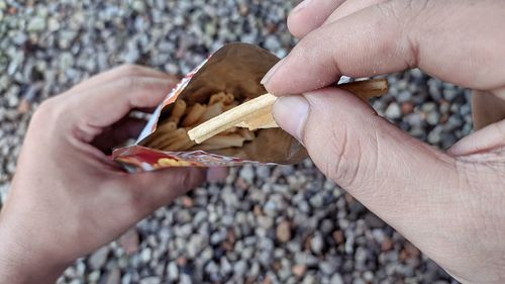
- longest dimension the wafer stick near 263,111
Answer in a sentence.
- The longest visible dimension of the wafer stick near 263,111 is 7.0 cm.
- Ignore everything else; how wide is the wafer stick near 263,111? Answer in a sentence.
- The real-world width of the wafer stick near 263,111 is close to 1.1 cm.
